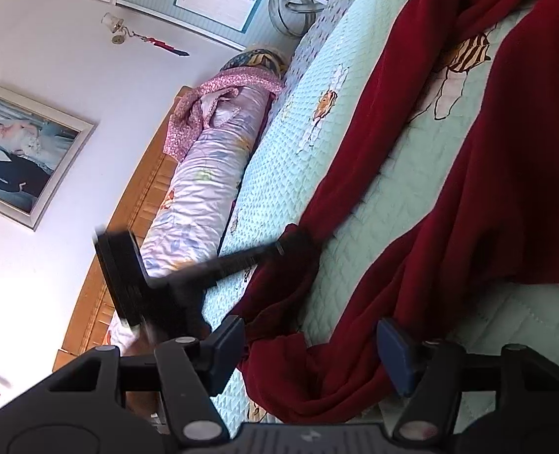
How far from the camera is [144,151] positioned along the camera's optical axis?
6.412 feet

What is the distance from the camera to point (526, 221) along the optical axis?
111 mm

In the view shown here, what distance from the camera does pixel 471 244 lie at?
0.372 ft

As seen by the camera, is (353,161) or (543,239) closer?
(543,239)

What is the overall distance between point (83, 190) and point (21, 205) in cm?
36.5

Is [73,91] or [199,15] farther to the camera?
[199,15]

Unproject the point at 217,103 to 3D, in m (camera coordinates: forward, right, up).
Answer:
(1.451, -0.262, 0.514)

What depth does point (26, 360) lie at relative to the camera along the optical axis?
1.33 m

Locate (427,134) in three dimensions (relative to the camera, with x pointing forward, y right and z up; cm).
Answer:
(23.4, 10.2, 6.6)

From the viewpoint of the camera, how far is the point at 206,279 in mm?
272

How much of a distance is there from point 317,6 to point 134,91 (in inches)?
52.22

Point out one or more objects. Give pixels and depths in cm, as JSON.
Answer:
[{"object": "rolled floral quilt", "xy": [198, 192], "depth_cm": 126.1}, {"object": "wooden headboard", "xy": [136, 201], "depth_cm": 168.7}]

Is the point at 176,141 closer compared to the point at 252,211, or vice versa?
the point at 252,211

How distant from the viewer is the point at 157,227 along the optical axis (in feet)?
4.15

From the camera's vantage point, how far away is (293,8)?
7.239ft

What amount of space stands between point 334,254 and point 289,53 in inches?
100.71

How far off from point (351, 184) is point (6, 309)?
1.80 metres

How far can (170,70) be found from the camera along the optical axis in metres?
2.25
